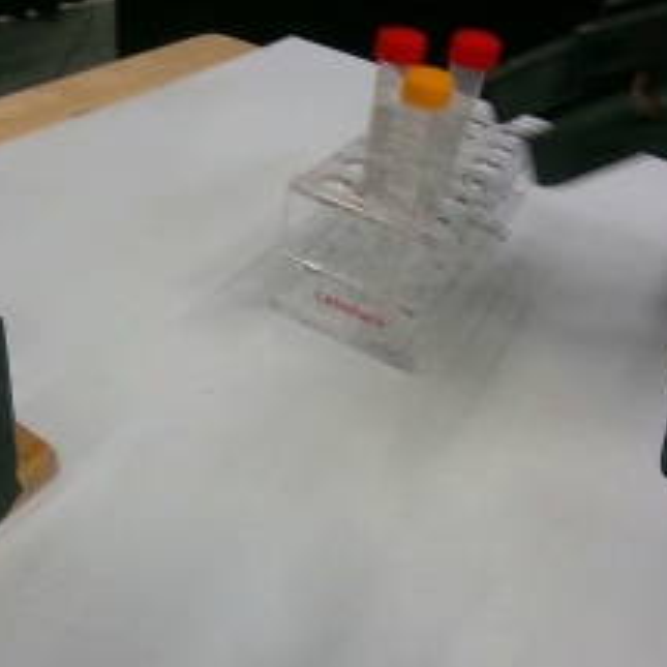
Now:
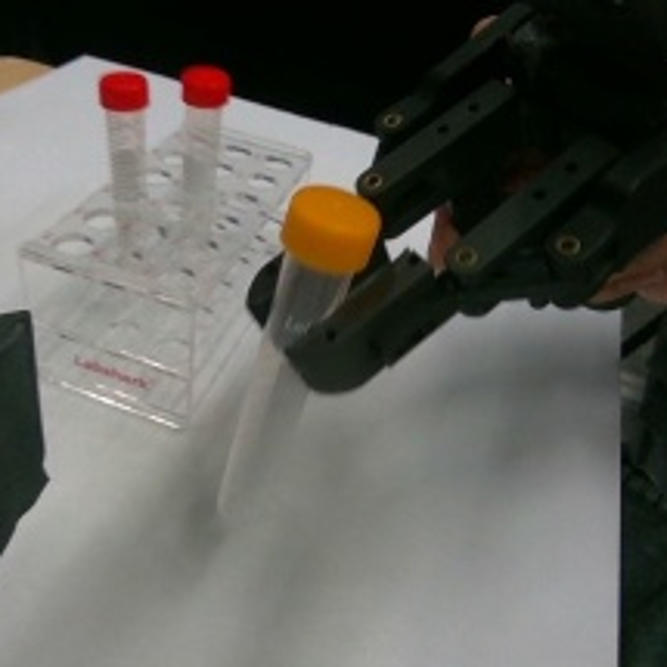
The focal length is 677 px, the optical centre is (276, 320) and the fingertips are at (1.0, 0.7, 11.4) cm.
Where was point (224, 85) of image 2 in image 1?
[494, 49]
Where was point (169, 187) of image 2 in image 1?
[417, 146]
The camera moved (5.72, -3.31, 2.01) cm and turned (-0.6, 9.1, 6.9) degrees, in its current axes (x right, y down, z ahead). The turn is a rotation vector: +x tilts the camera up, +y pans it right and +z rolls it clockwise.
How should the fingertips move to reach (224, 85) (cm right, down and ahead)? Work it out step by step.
Match in image 1: (494, 49)
Lens distortion: small
Without the rotation = (494, 49) rotated by (0.6, -9.1, -6.9) degrees = (348, 33)
Shift in x = 348 - 224 = 124 px
Pixels from centre = 348 - 276 = 72 px
Depth = (focal length · move right - pixels from centre · move ahead) / shift = (677 · 5.72 - 72 · 2.01) / 124 = (3872.44 - 144.72) / 124 = 3727.72 / 124 = 30.1 cm
Right of the camera = (x - centre x) · depth / focal length = (224 - 276) · 30.1 / 677 = -2.3 cm
Down from the camera = (y - centre y) · depth / focal length = (85 - 320) · 30.1 / 677 = -10.4 cm
From the fingertips = (right, down, depth) - fingertips = (-2.3, -10.4, 30.1) - (1.0, 0.7, 11.4) = (-3.3, -11.1, 18.7) cm
Between the fingers? no
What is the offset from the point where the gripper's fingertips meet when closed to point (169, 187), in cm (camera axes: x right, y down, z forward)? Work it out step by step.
Match in image 1: (417, 146)
Lens distortion: small
Without the rotation = (417, 146) rotated by (0.6, -9.1, -6.9) degrees = (286, 133)
Shift in x = 286 - 169 = 117 px
Pixels from centre = 286 - 276 = 10 px
Depth = (focal length · move right - pixels from centre · move ahead) / shift = (677 · 5.72 - 10 · 2.01) / 117 = (3872.44 - 20.1) / 117 = 3852.34 / 117 = 32.9 cm
Right of the camera = (x - centre x) · depth / focal length = (169 - 276) · 32.9 / 677 = -5.2 cm
Down from the camera = (y - centre y) · depth / focal length = (187 - 320) · 32.9 / 677 = -6.5 cm
From the fingertips = (right, down, depth) - fingertips = (-5.2, -6.5, 32.9) - (1.0, 0.7, 11.4) = (-6.2, -7.2, 21.5) cm
Between the fingers? no
